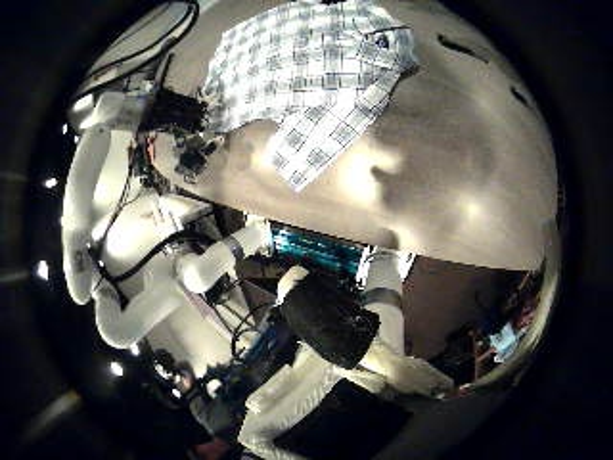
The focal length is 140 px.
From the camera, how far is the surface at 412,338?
~1213 millimetres.
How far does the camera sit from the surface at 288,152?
~280 millimetres.
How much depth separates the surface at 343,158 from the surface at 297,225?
~110 millimetres.
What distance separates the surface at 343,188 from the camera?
~260 millimetres.
